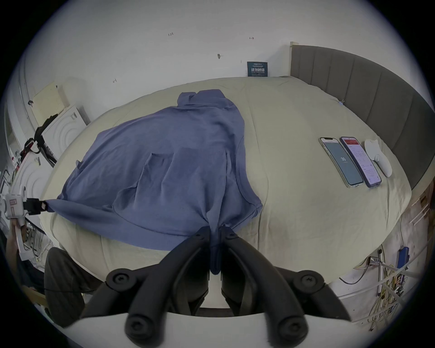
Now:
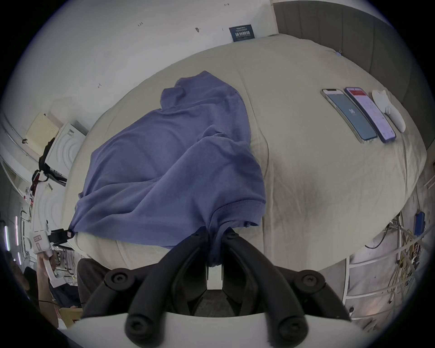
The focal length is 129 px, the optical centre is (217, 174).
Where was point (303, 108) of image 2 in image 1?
[302, 153]
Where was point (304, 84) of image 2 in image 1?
[305, 131]
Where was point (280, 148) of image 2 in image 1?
[278, 185]
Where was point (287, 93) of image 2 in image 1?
[290, 137]
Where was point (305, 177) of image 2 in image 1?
[296, 213]
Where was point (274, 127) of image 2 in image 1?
[275, 166]
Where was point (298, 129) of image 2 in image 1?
[295, 171]
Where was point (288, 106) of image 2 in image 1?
[289, 149]
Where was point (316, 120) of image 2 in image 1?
[311, 165]
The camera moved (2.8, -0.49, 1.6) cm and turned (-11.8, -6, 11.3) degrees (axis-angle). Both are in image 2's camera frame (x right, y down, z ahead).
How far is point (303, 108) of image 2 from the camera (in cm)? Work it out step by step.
In image 1: (302, 153)
Lens distortion: too large to triangulate
Depth ~ 17.6 cm
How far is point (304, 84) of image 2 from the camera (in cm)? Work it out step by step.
In image 1: (305, 131)
Lens distortion: too large to triangulate
Depth ~ 19.8 cm
